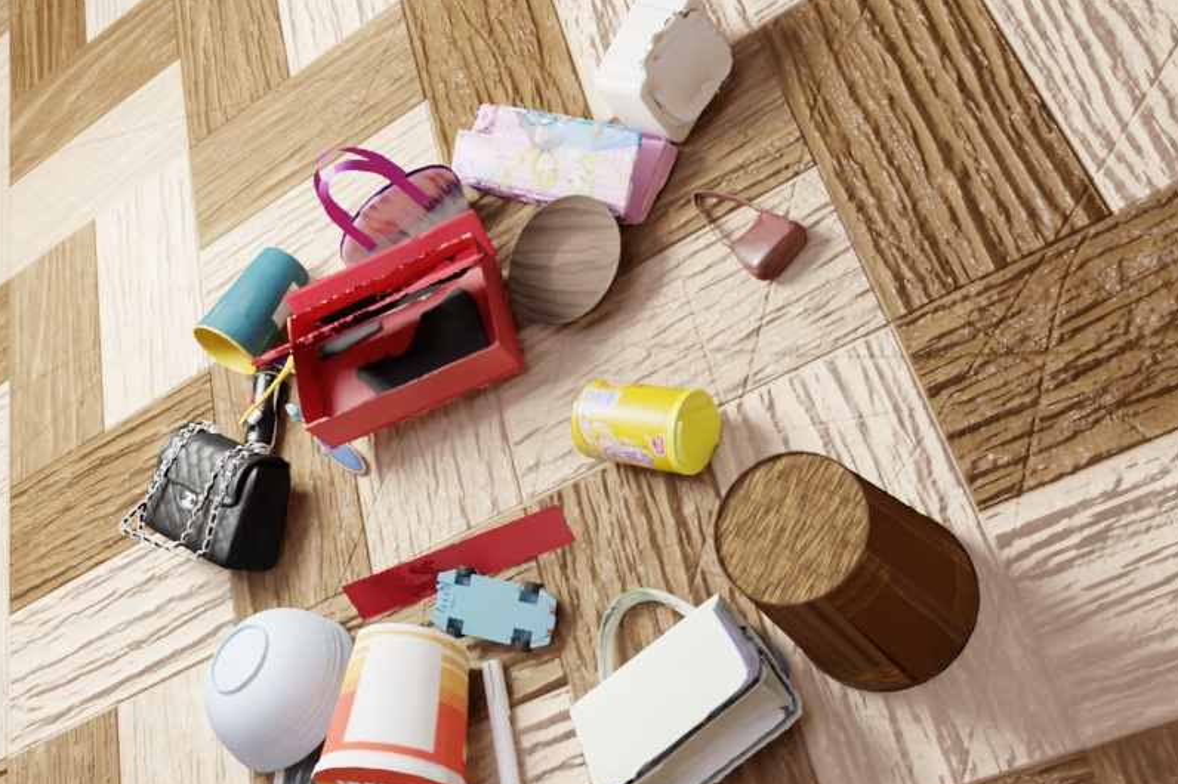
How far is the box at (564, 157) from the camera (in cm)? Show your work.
Endpoints: (456, 137), (666, 182)
Actual size ~ 19.9 cm
Size in pixels = sqrt((666 - 456)**2 + (182 - 137)**2) = 215 px
Focal length ~ 1360 px
Distance from the camera = focal length * actual size / size in pixels = 1360 * 19.9 / 215 = 125.9 cm
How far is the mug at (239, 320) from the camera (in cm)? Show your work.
Endpoints: (291, 258), (215, 360)
Actual size ~ 13.3 cm
Size in pixels = sqrt((291 - 215)**2 + (360 - 258)**2) = 127 px
Distance from the camera = focal length * actual size / size in pixels = 1360 * 13.3 / 127 = 142.4 cm
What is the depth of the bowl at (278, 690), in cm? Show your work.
Endpoints: (276, 608), (276, 772)
Actual size ~ 14.4 cm
Size in pixels = 772 - 608 = 164 px
Distance from the camera = focal length * actual size / size in pixels = 1360 * 14.4 / 164 = 119.4 cm
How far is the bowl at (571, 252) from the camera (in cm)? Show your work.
Endpoints: (563, 196), (563, 324)
Actual size ~ 11.4 cm
Size in pixels = 324 - 196 = 128 px
Distance from the camera = focal length * actual size / size in pixels = 1360 * 11.4 / 128 = 121.1 cm
